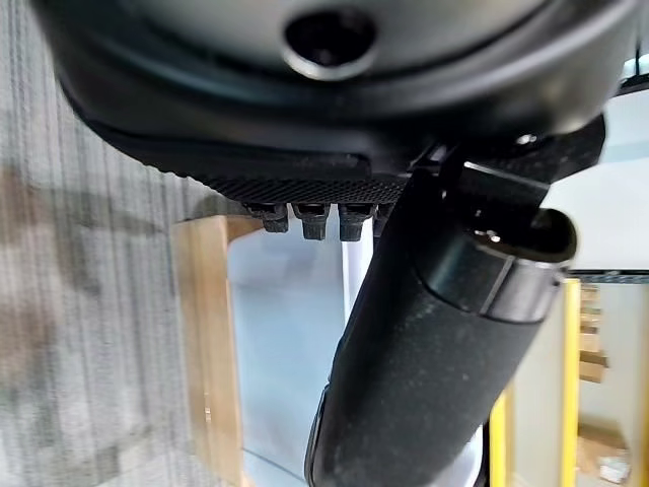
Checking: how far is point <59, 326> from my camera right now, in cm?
49.3 centimeters.
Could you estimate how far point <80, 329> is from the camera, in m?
0.515 meters.
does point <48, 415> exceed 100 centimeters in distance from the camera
Nope.
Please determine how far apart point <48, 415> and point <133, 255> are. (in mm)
283 millimeters.
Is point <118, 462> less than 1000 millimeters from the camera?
Yep.
